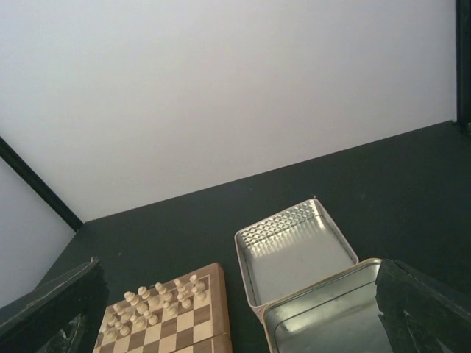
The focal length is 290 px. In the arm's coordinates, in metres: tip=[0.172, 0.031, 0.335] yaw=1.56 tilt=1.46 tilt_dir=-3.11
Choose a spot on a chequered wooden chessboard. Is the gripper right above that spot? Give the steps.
Chequered wooden chessboard: pixel (199, 329)
Going straight down, the gripper lands: below the image
Offset right in the image ≈ -0.198 m
Offset up in the image ≈ 0.186 m
Image right, in the arm's axes = (cos(yaw), sin(yaw)) = (cos(1.56), sin(1.56)) = (0.011, 1.000)
Image up, in the arm's axes = (-sin(yaw), cos(yaw)) = (-1.000, 0.011)
Move = offset right × image right + offset up × image up = -0.198 × (0.011, 1.000) + 0.186 × (-1.000, 0.011) = (-0.188, -0.196) m
Goal = tip + move = (0.172, 0.031) + (-0.188, -0.196) = (-0.016, -0.165) m
Length of the move = √((-0.188)² + (-0.196)²) = 0.272 m
Lined up (within 0.02 m)? 0.272 ≥ 0.02, so no
